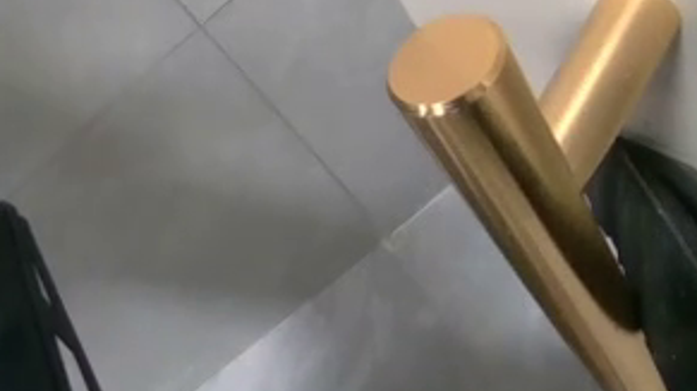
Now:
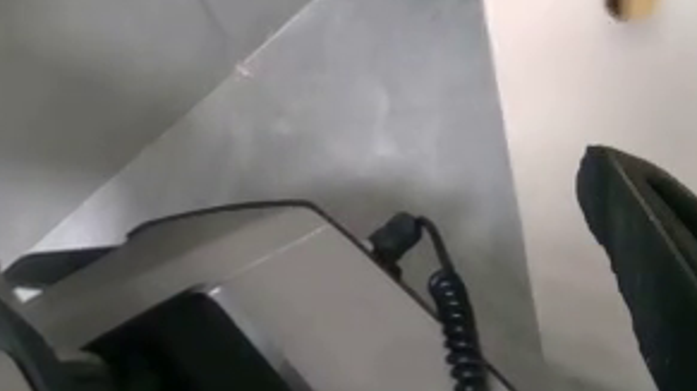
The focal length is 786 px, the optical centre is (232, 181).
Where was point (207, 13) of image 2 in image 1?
[349, 193]
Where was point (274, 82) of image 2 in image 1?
[419, 266]
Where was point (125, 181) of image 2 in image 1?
[268, 348]
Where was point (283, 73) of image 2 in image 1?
[430, 256]
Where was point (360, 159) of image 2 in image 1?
[505, 373]
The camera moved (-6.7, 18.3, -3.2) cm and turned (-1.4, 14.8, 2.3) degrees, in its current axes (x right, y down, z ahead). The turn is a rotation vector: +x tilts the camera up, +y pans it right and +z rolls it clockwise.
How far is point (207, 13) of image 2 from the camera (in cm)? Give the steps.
Same point in image 1: (349, 193)
Lens distortion: small
Corrected for the turn = (349, 193) rotated by (1.4, -14.8, -2.3) degrees = (145, 173)
Shift in y = 173 - 13 = 160 px
Pixels from centre = 173 - 181 = -8 px
Depth = (focal length × move down - pixels from centre × move ahead) / shift = (786 × 18.3 - (-8) × (-3.2)) / 160 = (14383.8 - 25.6) / 160 = 14358.2 / 160 = 89.7 cm
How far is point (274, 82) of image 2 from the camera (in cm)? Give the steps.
Same point in image 1: (419, 266)
Lens distortion: small
Corrected for the turn = (419, 266) rotated by (1.4, -14.8, -2.3) degrees = (215, 241)
Shift in y = 241 - 82 = 159 px
Pixels from centre = 241 - 181 = 60 px
Depth = (focal length × move down - pixels from centre × move ahead) / shift = (786 × 18.3 - 60 × (-3.2)) / 159 = (14383.8 - (-192)) / 159 = 14575.8 / 159 = 91.7 cm
